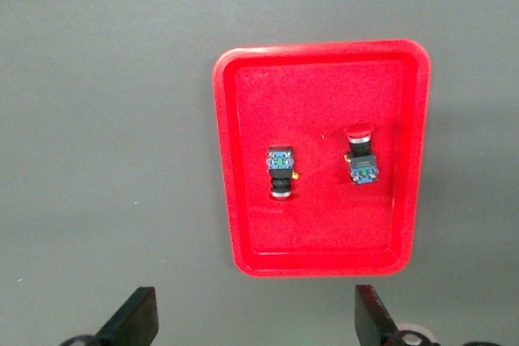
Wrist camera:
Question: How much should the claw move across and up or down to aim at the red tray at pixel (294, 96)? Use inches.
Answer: right 1.2 inches; up 5.8 inches

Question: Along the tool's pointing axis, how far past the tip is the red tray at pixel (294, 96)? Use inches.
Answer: 11.8 inches

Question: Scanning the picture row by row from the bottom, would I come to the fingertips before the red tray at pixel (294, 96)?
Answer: yes

